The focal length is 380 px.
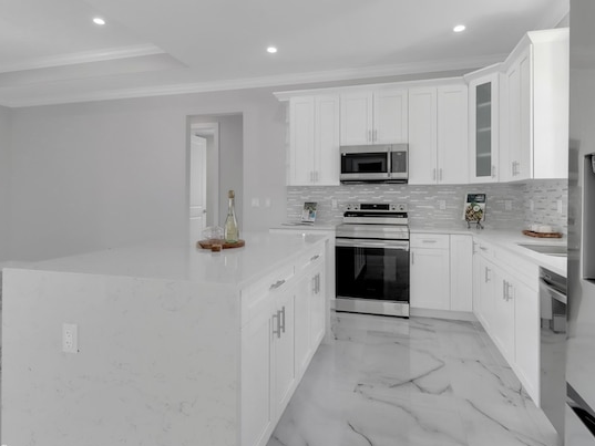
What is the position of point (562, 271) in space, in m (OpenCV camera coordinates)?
(1.19, 0.22, 1.71)

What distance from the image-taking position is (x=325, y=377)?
2455mm

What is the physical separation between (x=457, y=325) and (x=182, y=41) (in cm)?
376

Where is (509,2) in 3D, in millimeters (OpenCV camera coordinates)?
(1624, -1694, 2956)

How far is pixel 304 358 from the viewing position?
87.9 inches

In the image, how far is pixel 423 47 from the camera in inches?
148

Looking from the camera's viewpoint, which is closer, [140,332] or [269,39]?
[140,332]

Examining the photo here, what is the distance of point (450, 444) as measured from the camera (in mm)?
1825

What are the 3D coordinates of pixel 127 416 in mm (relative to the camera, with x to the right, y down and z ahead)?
(-634, 725, 1376)

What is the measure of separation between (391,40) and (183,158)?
9.83ft

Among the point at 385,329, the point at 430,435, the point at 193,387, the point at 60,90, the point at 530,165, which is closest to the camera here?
the point at 193,387

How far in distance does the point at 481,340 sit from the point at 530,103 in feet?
6.25

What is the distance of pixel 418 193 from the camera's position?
431cm

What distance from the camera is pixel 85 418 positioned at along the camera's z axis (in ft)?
4.65

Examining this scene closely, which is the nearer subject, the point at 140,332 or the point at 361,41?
the point at 140,332

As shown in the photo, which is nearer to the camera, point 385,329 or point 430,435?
point 430,435

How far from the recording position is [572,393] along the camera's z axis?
96cm

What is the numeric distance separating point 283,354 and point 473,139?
121 inches

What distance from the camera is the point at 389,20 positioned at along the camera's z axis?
10.6 ft

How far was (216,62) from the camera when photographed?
4166 millimetres

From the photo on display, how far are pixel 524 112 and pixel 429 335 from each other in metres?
1.94

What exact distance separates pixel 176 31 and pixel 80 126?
3060 mm

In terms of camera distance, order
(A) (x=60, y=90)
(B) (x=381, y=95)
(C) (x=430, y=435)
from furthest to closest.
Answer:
(A) (x=60, y=90), (B) (x=381, y=95), (C) (x=430, y=435)
